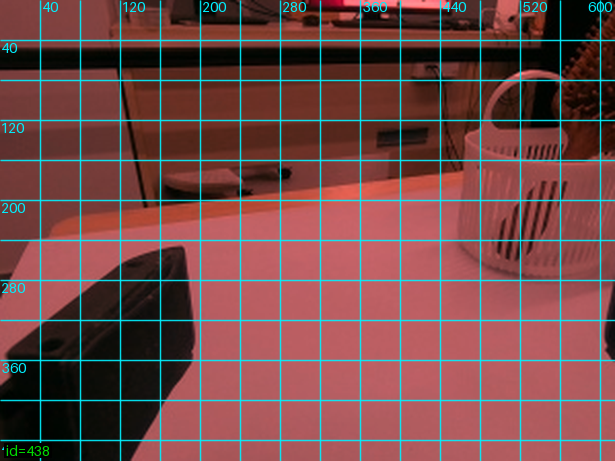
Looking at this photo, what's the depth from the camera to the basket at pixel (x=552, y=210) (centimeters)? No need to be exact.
~30cm
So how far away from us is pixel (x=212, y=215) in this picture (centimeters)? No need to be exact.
~51cm
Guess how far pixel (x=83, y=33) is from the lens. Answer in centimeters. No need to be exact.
~118cm
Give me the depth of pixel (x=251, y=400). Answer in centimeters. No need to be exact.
~23cm
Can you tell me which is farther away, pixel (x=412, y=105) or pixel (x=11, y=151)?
pixel (x=412, y=105)
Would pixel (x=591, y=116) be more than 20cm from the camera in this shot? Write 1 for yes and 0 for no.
1
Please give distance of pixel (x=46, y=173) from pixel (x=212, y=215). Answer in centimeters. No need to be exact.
~100cm
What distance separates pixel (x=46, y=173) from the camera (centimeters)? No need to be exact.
~130cm
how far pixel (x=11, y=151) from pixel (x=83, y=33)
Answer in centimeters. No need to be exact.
~36cm
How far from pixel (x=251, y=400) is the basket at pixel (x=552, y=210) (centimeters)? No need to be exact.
~23cm
